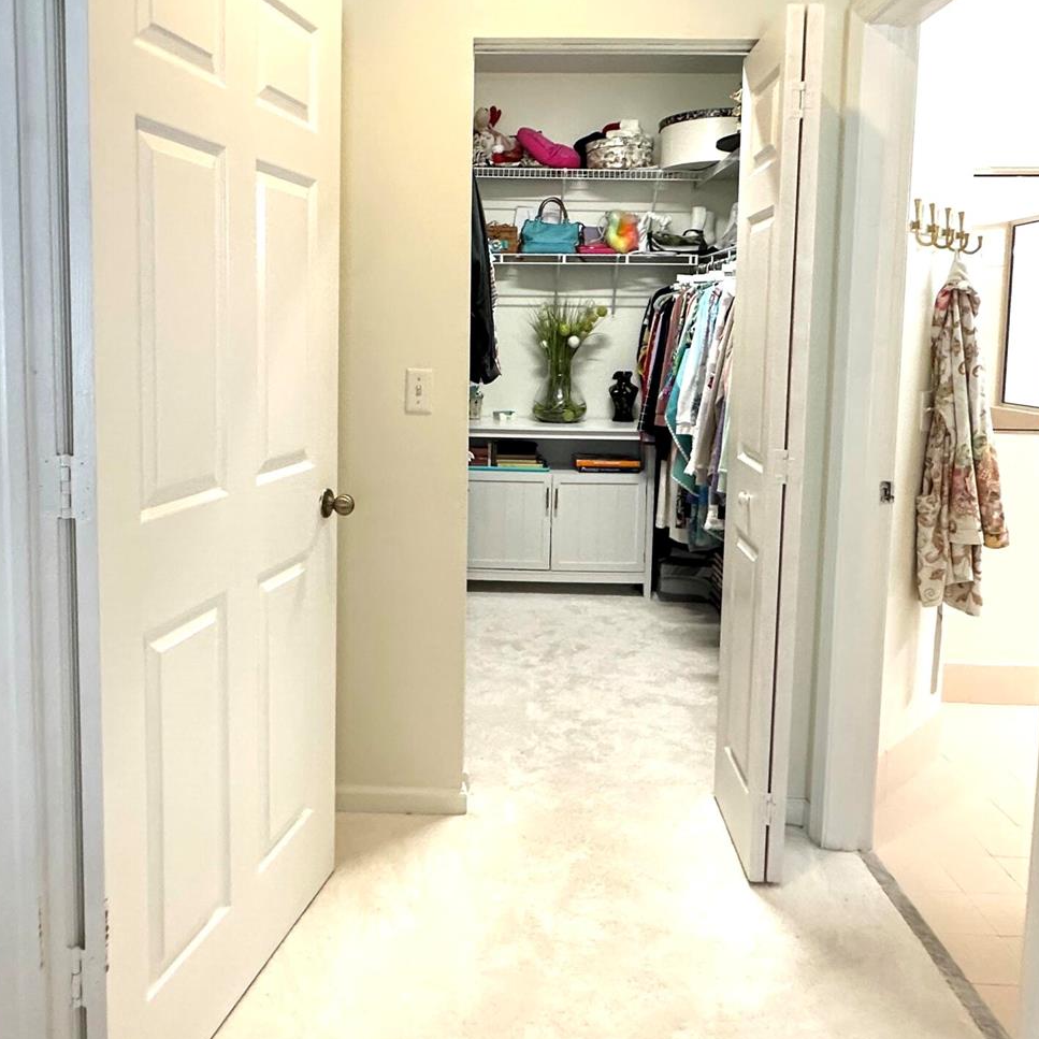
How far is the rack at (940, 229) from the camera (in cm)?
245.4
